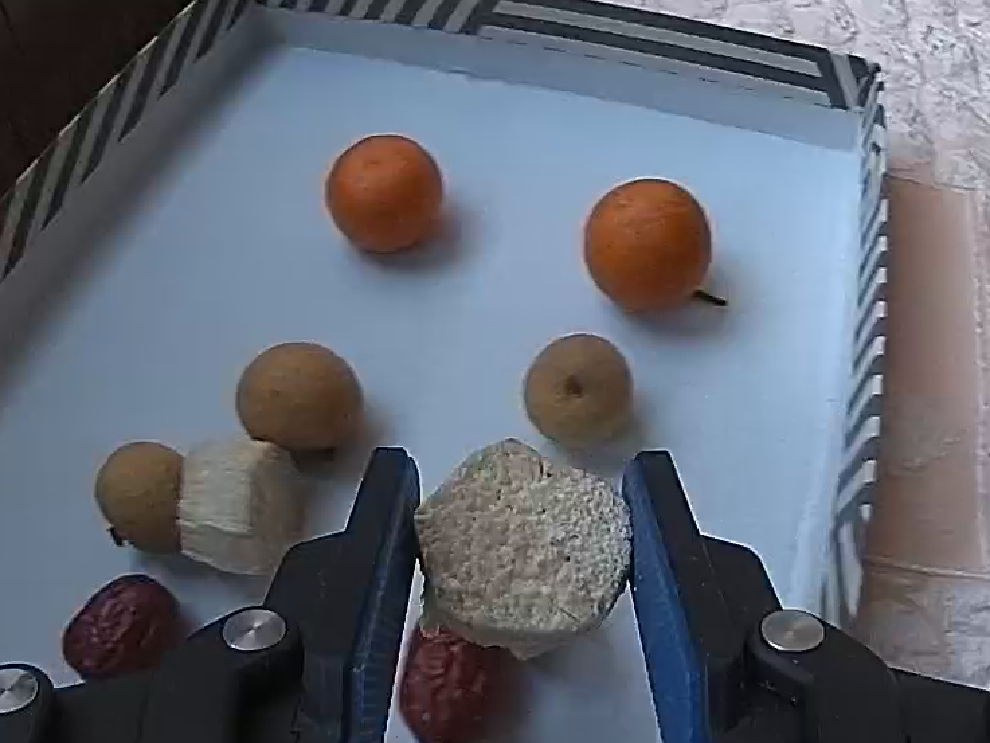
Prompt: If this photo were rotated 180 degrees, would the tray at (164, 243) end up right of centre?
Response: Yes.

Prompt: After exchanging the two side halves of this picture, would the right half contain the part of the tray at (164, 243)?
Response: Yes.

